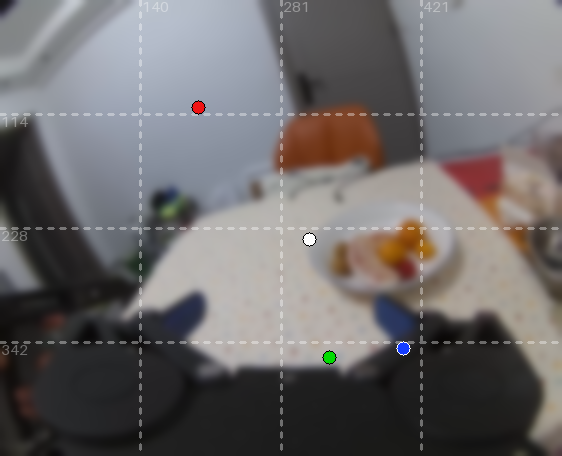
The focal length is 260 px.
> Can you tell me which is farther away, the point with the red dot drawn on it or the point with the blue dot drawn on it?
point with the red dot drawn on it
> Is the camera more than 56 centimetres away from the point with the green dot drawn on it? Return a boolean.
False
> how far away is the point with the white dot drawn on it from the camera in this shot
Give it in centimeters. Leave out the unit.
49
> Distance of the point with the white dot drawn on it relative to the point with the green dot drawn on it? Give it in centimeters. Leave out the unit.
26
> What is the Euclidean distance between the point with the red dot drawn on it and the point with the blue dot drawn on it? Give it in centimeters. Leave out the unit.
206
